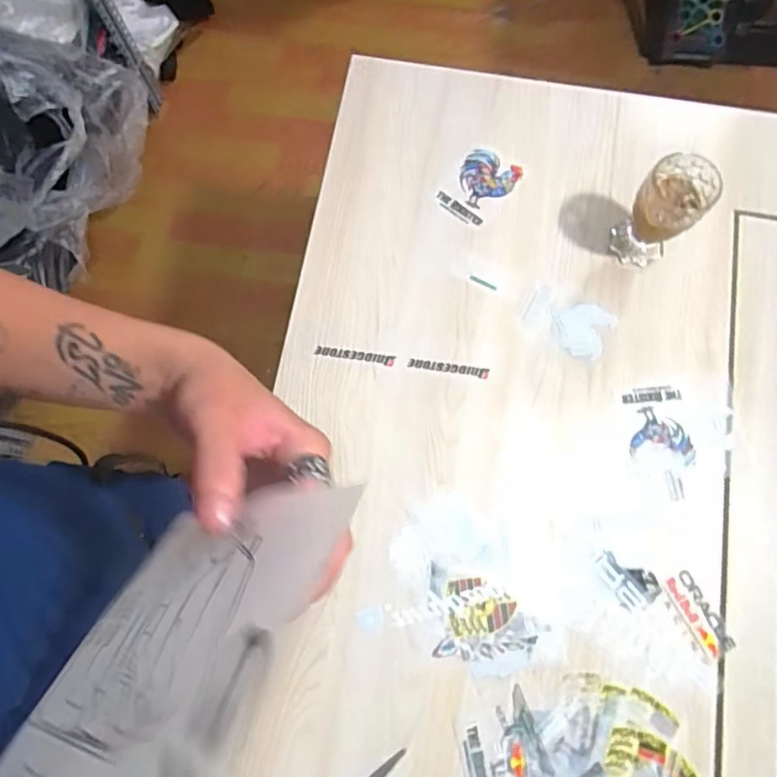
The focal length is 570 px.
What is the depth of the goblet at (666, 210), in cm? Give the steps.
Opposite edges: (709, 159), (615, 258)
Real size ~ 15.7 cm
Size in the image = sqrt((709 - 615)**2 + (258 - 159)**2) = 137 px
Depth = focal length * real size / size in the image = 570 * 15.7 / 137 = 65.3 cm
